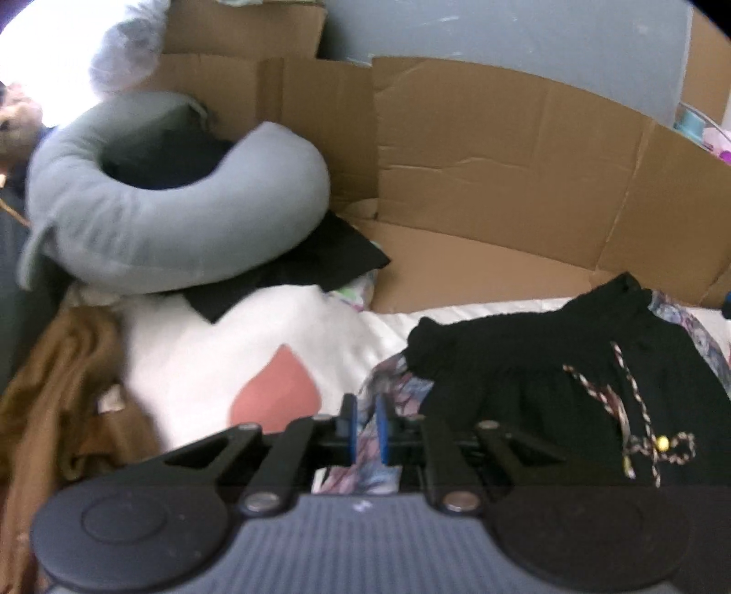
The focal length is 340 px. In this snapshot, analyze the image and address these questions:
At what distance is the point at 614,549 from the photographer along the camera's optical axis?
36 mm

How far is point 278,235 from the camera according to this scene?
261mm

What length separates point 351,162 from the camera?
385 mm

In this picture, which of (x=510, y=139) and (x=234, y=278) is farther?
(x=510, y=139)

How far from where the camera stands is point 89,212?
17.5 cm

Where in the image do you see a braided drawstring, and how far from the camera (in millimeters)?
(646, 418), 200 millimeters

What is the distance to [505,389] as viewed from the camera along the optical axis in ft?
0.78

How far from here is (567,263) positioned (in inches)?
15.52

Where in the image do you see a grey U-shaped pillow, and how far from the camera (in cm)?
[182,238], 20.9 cm

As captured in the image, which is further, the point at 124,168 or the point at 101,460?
the point at 124,168

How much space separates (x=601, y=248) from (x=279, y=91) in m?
0.43

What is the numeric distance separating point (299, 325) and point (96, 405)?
6.48 inches

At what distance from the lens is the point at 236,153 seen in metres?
0.25

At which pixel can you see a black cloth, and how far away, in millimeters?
(329, 261), 313 millimeters

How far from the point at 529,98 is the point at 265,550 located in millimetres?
375

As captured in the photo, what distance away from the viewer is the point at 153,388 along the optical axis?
0.682 ft

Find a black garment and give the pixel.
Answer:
(525, 366)

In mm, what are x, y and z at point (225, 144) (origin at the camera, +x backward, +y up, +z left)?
(-305, 177, 146)

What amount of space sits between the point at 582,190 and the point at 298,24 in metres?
0.35

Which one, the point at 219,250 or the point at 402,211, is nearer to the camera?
the point at 219,250

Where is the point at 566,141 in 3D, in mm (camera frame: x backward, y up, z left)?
(-279, 181, -210)
